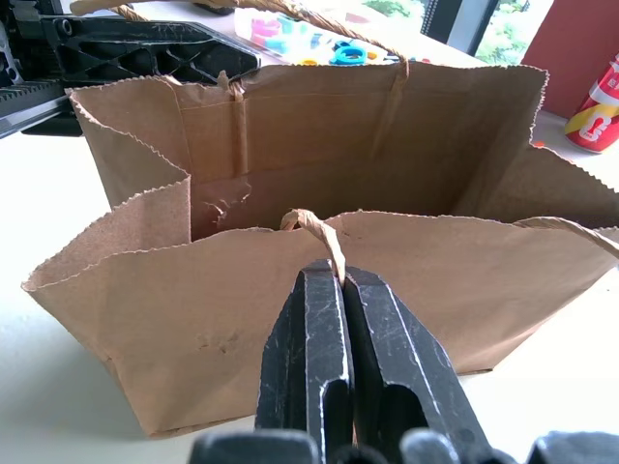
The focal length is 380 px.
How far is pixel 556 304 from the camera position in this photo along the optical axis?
0.566 feet

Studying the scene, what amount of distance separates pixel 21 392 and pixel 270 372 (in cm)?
19.8

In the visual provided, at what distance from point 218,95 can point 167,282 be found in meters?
0.098

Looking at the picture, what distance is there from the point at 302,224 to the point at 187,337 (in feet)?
0.203

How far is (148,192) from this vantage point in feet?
0.326

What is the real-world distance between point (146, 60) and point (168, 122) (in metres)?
0.029

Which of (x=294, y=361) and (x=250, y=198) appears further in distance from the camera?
(x=250, y=198)

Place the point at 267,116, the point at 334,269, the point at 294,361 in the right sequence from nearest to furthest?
the point at 294,361, the point at 334,269, the point at 267,116

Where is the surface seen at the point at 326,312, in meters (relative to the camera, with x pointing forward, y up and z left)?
(0.070, -0.014, -0.004)

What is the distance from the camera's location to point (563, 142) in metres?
0.518

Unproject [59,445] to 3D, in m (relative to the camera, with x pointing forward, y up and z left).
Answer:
(0.179, -0.101, 0.117)

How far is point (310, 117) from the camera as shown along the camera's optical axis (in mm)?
204

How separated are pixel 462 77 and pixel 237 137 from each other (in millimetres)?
122

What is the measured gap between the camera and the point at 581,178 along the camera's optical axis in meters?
0.174

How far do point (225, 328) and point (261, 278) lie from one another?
0.026 m

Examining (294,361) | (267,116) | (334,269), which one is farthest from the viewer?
(267,116)

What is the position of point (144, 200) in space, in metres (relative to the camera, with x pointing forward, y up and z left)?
(0.100, 0.009, 0.042)

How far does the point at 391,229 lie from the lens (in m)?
0.118

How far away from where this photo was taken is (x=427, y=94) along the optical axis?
0.215m

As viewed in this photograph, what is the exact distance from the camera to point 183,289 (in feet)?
0.372

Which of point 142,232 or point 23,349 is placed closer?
point 142,232

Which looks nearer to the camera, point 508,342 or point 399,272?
point 399,272

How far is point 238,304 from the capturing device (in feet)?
0.395
